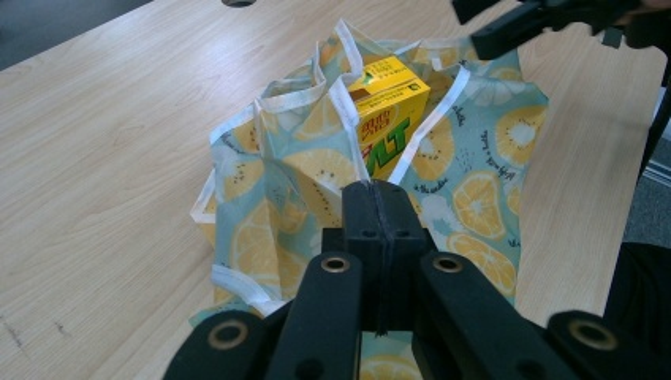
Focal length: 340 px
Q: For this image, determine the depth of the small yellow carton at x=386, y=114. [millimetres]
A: 209 mm
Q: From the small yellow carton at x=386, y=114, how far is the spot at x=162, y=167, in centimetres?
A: 21.0 cm
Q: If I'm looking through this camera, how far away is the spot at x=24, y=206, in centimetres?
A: 27.7 cm
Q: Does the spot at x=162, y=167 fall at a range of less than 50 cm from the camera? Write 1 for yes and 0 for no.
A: 1
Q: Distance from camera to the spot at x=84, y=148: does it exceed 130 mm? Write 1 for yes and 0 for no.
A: 1
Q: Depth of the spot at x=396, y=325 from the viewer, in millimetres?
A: 85 mm
